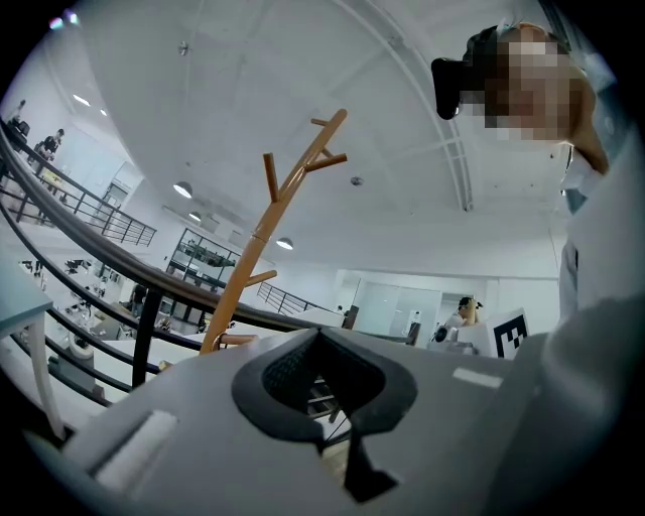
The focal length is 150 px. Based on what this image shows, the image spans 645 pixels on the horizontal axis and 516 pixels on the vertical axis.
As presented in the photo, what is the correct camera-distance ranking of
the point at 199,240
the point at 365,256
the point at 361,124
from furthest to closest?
the point at 199,240, the point at 365,256, the point at 361,124

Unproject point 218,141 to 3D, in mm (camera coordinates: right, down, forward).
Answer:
(-2248, -2522, 2502)

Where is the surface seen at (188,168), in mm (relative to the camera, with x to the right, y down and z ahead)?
(-3662, -2432, 3103)

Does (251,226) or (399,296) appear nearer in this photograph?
(399,296)

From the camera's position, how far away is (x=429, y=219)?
8.777 ft

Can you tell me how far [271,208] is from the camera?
27.9 centimetres

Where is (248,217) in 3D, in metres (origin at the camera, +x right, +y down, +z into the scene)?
(-2.700, -1.452, 5.322)

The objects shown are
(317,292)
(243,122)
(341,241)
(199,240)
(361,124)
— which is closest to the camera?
(361,124)

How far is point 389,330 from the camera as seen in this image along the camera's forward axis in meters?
4.03

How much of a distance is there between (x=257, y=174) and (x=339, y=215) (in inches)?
95.13

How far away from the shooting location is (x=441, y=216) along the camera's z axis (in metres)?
2.51

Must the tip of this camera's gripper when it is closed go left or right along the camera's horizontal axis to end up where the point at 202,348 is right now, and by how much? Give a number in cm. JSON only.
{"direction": "left", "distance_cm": 22.1}

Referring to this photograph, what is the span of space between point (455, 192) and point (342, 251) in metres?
2.85

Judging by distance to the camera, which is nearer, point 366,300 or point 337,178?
point 337,178

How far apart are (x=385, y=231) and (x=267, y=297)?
4904 millimetres

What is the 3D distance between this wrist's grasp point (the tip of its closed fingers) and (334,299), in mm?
4394

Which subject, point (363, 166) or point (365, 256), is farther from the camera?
point (365, 256)

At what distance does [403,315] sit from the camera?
392.7cm

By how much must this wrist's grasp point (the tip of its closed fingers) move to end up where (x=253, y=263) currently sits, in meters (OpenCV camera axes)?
(-0.130, -0.039, 0.155)

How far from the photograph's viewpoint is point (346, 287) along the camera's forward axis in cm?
528.9

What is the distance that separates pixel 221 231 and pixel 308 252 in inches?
142.02

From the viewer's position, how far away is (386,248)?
3178mm

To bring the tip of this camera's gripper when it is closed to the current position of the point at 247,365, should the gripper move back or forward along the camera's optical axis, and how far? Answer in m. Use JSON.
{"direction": "back", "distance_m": 0.054}

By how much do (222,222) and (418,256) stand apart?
639.1 cm

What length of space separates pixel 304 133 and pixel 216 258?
19.285 ft

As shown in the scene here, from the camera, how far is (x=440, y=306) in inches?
137.42

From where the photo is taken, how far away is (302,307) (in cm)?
469.1
